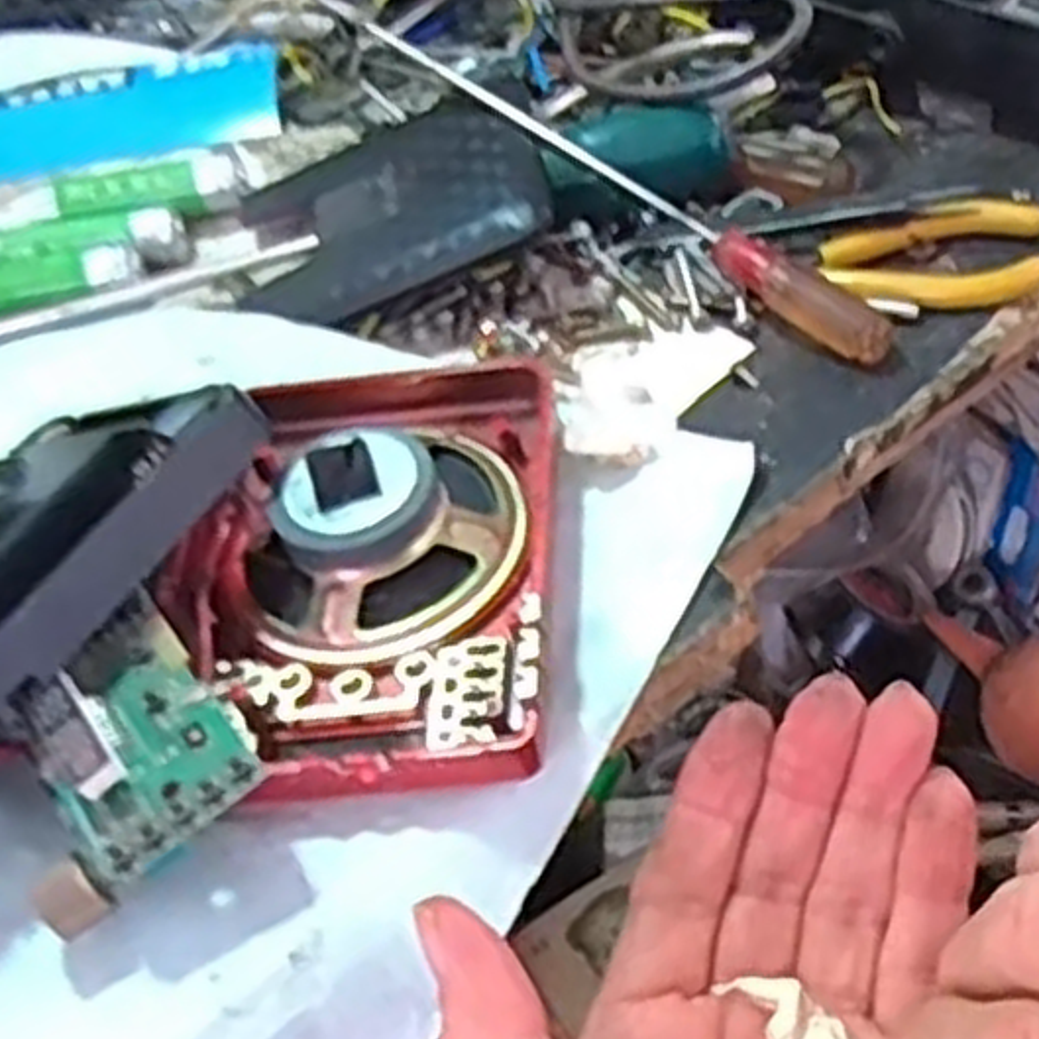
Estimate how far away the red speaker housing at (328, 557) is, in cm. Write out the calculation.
Edge pixels: (351, 376), (351, 797)
Real size: about 9.9 cm
Size in the image = 797 - 376 = 421 px
Focal length: about 1350 px
Distance from the camera = focal length * real size / size in the image = 1350 * 9.9 / 421 = 31.7 cm
